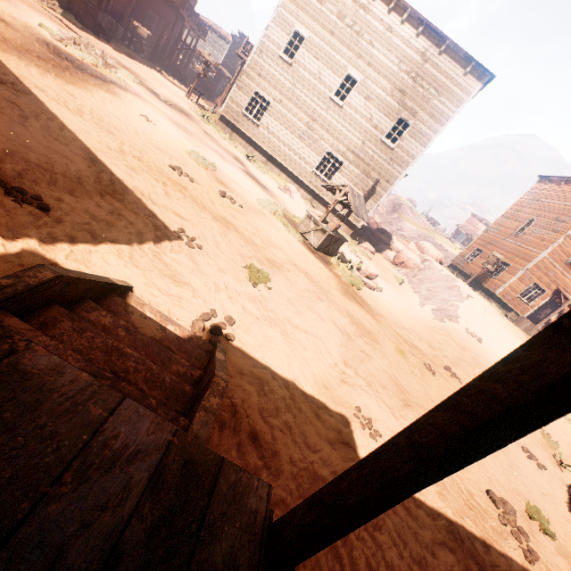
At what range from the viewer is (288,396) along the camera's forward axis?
131 inches

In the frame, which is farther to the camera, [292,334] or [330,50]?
[330,50]

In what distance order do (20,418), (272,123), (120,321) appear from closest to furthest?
(20,418) → (120,321) → (272,123)

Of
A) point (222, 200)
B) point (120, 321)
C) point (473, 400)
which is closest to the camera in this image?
point (473, 400)

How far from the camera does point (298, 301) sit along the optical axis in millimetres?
5590

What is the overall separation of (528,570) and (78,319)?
19.8ft

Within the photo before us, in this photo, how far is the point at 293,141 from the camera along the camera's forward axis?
1847 cm

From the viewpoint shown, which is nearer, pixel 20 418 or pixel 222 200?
pixel 20 418

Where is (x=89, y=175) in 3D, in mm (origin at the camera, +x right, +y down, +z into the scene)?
(-2907, -1636, 4238)

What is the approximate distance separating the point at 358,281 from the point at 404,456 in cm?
1000

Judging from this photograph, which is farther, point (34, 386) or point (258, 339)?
point (258, 339)

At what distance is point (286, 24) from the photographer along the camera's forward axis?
16797 mm

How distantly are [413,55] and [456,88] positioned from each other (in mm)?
2988

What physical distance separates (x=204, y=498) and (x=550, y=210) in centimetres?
3107

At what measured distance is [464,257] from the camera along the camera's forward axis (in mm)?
28078

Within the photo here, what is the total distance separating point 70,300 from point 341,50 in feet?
67.4

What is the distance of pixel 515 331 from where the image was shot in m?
17.4

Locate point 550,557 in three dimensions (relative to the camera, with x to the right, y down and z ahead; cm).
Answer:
(411, 422, 443)

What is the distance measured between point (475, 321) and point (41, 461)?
17229mm

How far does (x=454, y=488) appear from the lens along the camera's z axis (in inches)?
160

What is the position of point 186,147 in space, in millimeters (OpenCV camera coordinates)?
(-3223, -4466, 9250)

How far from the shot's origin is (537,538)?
4594 millimetres

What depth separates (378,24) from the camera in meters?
15.8
